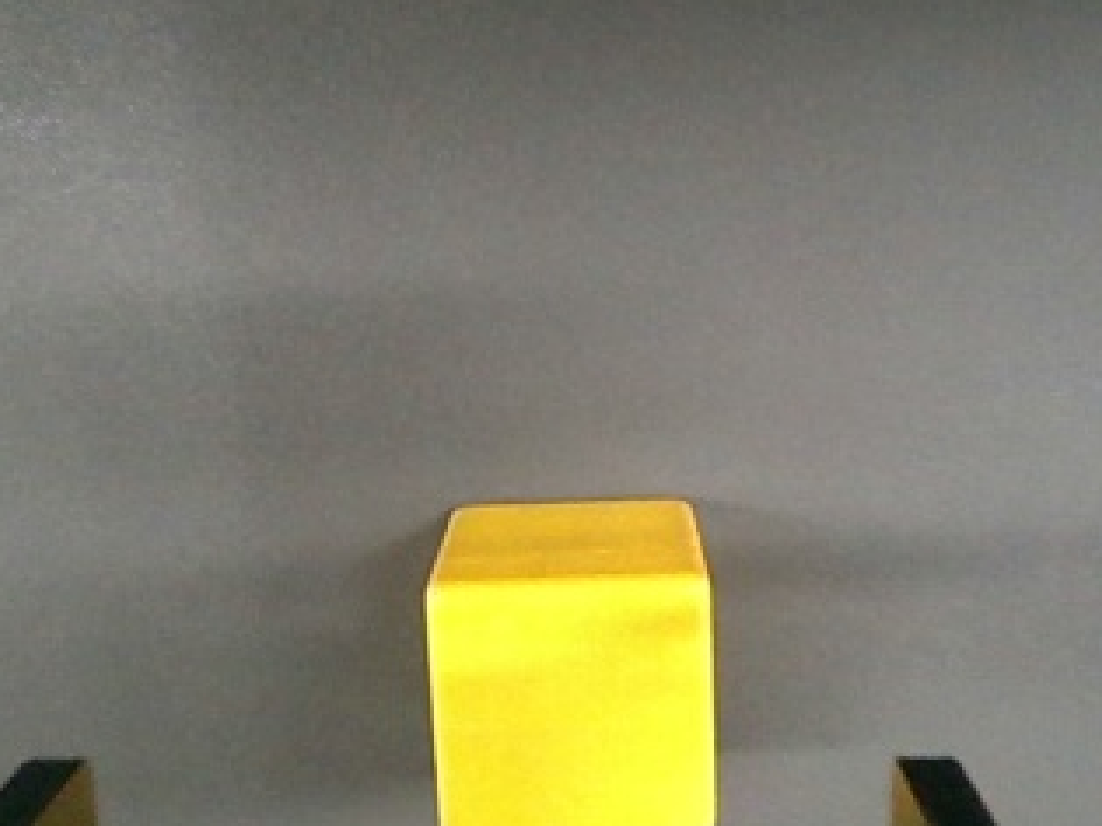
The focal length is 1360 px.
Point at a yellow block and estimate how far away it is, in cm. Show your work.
Location: (571, 691)
Edge pixels: (432, 675), (712, 666)
Apparent size = sqrt((712 - 432)**2 + (675 - 666)**2) = 280 px
True size ~ 4.9 cm
Distance = focal length * true size / apparent size = 1360 * 4.9 / 280 = 23.8 cm
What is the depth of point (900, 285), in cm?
27.6
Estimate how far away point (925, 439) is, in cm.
28.1
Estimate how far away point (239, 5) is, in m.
0.270
